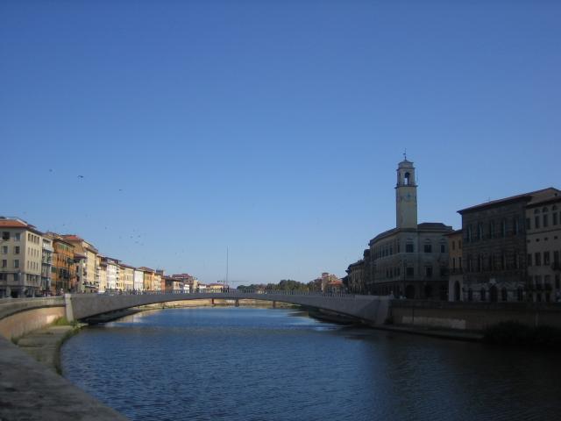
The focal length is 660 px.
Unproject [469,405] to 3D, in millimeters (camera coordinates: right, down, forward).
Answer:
(7889, 8146, 27531)

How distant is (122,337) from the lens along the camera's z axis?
60938mm

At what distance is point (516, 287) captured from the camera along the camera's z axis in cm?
6419

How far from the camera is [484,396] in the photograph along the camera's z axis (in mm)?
29500

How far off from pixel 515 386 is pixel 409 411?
7.91 metres

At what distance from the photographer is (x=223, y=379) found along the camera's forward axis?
113 feet

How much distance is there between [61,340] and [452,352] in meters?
29.3

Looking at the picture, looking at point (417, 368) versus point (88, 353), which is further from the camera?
point (88, 353)

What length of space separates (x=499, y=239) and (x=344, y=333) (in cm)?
1875

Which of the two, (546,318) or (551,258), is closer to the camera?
(546,318)

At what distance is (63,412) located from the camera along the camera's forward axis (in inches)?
428

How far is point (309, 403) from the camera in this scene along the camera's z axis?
28.2 m

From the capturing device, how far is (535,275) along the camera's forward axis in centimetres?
6169

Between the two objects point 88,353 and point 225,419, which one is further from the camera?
point 88,353

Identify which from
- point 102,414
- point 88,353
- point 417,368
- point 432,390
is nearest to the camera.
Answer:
point 102,414

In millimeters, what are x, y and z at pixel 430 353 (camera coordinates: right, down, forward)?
(10704, 10142, 46938)

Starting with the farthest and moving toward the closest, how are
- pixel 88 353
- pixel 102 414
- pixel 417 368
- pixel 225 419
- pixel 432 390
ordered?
pixel 88 353, pixel 417 368, pixel 432 390, pixel 225 419, pixel 102 414

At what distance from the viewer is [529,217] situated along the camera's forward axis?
6275cm

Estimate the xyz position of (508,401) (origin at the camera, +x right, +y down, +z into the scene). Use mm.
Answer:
(9748, 8139, 28141)

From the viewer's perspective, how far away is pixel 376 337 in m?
63.4

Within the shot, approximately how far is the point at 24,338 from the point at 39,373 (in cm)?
3579

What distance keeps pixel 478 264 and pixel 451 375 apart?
38.4 meters

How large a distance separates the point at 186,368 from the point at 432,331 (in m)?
30.1
